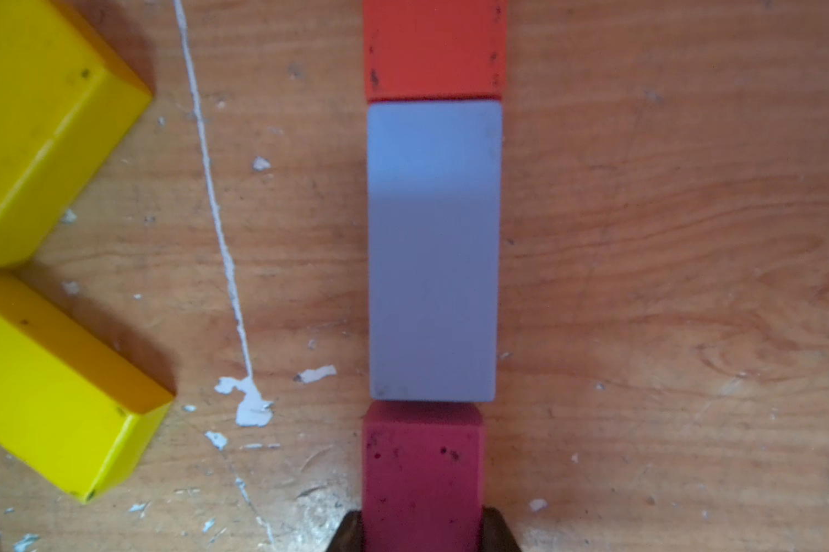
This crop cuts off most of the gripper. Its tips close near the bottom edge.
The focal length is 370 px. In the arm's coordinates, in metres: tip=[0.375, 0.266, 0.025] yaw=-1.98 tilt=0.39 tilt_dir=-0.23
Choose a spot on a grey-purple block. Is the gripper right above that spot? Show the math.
Grey-purple block: pixel (433, 249)
Where the gripper would land: (425, 530)
Gap right in the picture ≈ 0.003 m
Gap up in the picture ≈ 0.067 m
Picture right, in the arm's axes = (cos(yaw), sin(yaw)) = (cos(-1.98), sin(-1.98)) = (-0.398, -0.917)
Picture up, in the arm's axes = (-sin(yaw), cos(yaw)) = (0.917, -0.398)
Move = gap right × picture right + gap up × picture up = 0.003 × (-0.398, -0.917) + 0.067 × (0.917, -0.398) = (0.060, -0.029) m
Goal = tip + move = (0.375, 0.266) + (0.060, -0.029) = (0.435, 0.237) m
Length of the move = √(0.060² + (-0.029)²) = 0.067 m
Lined up (within 0.02 m)? 0.067 ≥ 0.02, so no
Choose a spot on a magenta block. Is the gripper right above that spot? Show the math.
Magenta block: pixel (422, 471)
Where the gripper would land: (425, 530)
Gap right in the picture ≈ 0.000 m
Gap up in the picture ≈ 0.020 m
Picture right, in the arm's axes = (cos(yaw), sin(yaw)) = (cos(-1.98), sin(-1.98)) = (-0.398, -0.917)
Picture up, in the arm's axes = (-sin(yaw), cos(yaw)) = (0.917, -0.398)
Move = gap right × picture right + gap up × picture up = 0.000 × (-0.398, -0.917) + 0.020 × (0.917, -0.398) = (0.018, -0.008) m
Goal = tip + move = (0.375, 0.266) + (0.018, -0.008) = (0.393, 0.258) m
Length of the move = √(0.018² + (-0.008)²) = 0.01970 m
Lined up (within 0.02 m)? 0.01970 < 0.02, so yes
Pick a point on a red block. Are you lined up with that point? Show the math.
Red block: pixel (435, 48)
Where the gripper would land: (425, 530)
Gap right in the picture ≈ 0.003 m
Gap up in the picture ≈ 0.104 m
Picture right, in the arm's axes = (cos(yaw), sin(yaw)) = (cos(-1.98), sin(-1.98)) = (-0.398, -0.917)
Picture up, in the arm's axes = (-sin(yaw), cos(yaw)) = (0.917, -0.398)
Move = gap right × picture right + gap up × picture up = 0.003 × (-0.398, -0.917) + 0.104 × (0.917, -0.398) = (0.094, -0.044) m
Goal = tip + move = (0.375, 0.266) + (0.094, -0.044) = (0.469, 0.222) m
Length of the move = √(0.094² + (-0.044)²) = 0.104 m
Lined up (within 0.02 m)? 0.104 ≥ 0.02, so no
